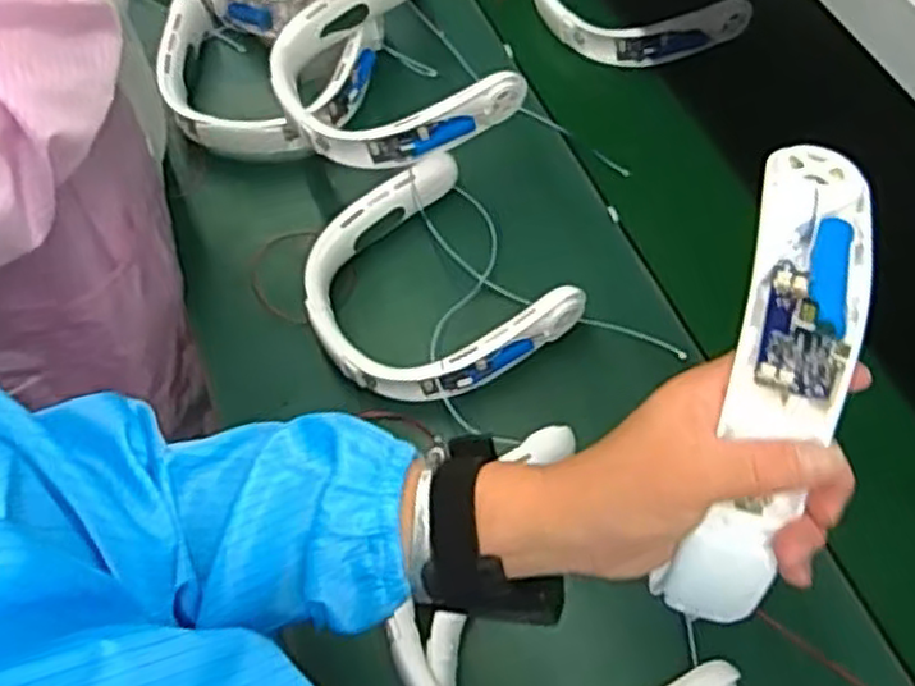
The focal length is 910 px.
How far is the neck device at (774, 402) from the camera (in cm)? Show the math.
Edges: (838, 152), (711, 623)
Real size ≈ 22.5 cm
Size in the image = √((838 - 711)² + (623 - 152)²) = 488 px
Depth = focal length × real size / size in the image = 910 × 22.5 / 488 = 42.0 cm
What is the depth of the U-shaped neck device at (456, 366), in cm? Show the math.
Edges: (347, 205), (508, 373)
Real size ≈ 21.6 cm
Size in the image = √((508 - 347)² + (373 - 205)²) = 233 px
Depth = focal length × real size / size in the image = 910 × 21.6 / 233 = 84.4 cm
